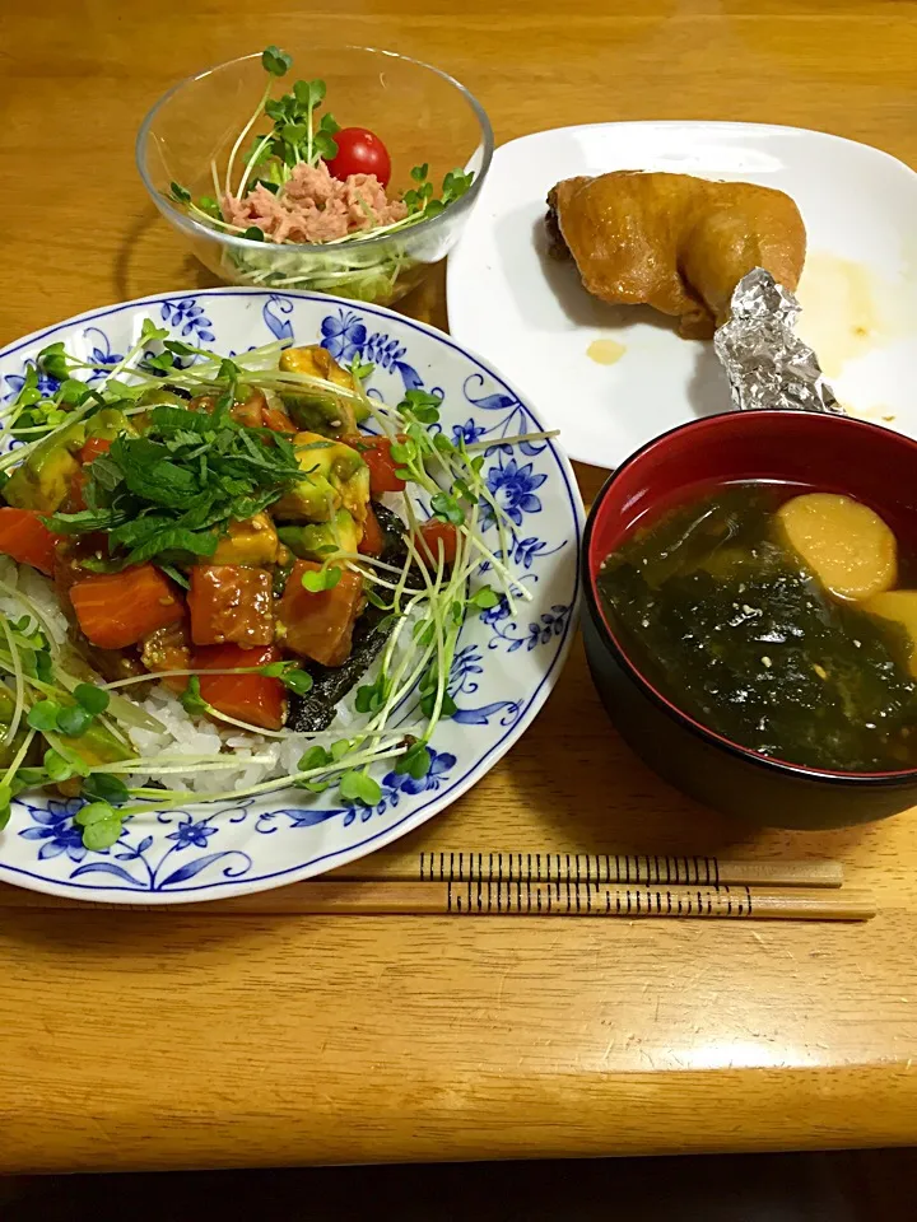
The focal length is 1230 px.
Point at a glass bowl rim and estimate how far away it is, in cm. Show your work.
Position in the image: (312, 247)
Edges: (139, 173), (493, 150)
Size in the image = √((493 − 139)² + (173 − 150)²) = 355 px
Physical size ≈ 14.0 cm
Distance from the camera = focal length × physical size / size in the image = 1230 × 14.0 / 355 = 48.5 cm
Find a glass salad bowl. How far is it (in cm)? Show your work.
Position in the image: (353, 101)
Edges: (139, 164), (488, 164)
Size in the image = 488 − 139 = 349 px
Physical size ≈ 15.8 cm
Distance from the camera = focal length × physical size / size in the image = 1230 × 15.8 / 349 = 55.7 cm
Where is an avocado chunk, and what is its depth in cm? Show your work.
Position in the image: (326, 483)
Edges: (299, 521), (349, 446)
Size in the image = √((349 − 299)² + (521 − 446)²) = 90 px
Physical size ≈ 3.0 cm
Distance from the camera = focal length × physical size / size in the image = 1230 × 3.0 / 90 = 41.0 cm
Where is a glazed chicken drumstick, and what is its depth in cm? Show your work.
Position in the image: (674, 241)
Edges: (549, 228), (804, 253)
Size in the image = √((804 − 549)² + (253 − 228)²) = 256 px
Physical size ≈ 11.0 cm
Distance from the camera = focal length × physical size / size in the image = 1230 × 11.0 / 256 = 52.9 cm
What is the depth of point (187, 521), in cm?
38.2
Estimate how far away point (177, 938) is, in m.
0.380
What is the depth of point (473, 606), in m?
0.415
